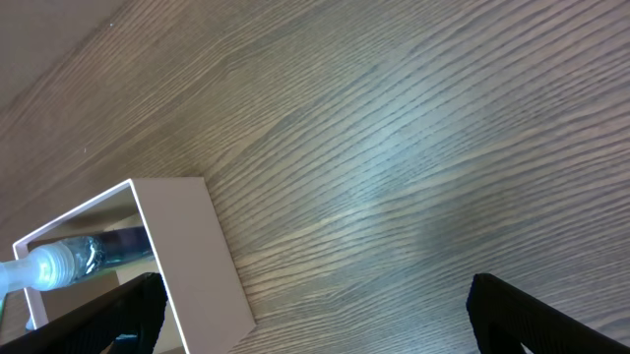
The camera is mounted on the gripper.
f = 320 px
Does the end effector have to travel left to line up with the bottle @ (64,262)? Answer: yes
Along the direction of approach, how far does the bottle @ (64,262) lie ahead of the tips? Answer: I'd say 162 mm.
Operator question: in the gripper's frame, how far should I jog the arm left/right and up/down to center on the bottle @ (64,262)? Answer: It's 233 mm left and 125 mm down in the gripper's frame.
